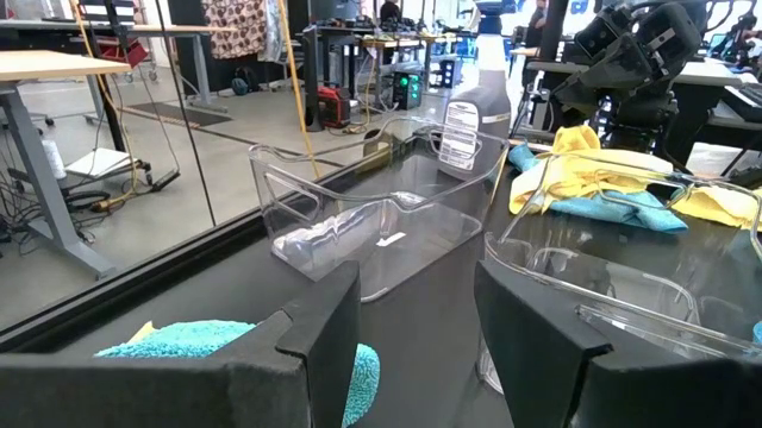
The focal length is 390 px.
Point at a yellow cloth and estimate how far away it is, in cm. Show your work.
Pixel: (578, 176)
Edge pixels: (577, 126), (592, 193)
Size in the image = sqrt((592 - 577)**2 + (193 - 126)**2) = 69 px
Physical size ~ 9.3 cm
Distance from the camera = focal length * physical size / size in the image = 390 * 9.3 / 69 = 52.6 cm
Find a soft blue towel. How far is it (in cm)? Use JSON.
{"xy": [655, 219], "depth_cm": 47.4}
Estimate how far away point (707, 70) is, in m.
0.941
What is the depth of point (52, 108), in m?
3.186
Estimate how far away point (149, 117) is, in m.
4.224
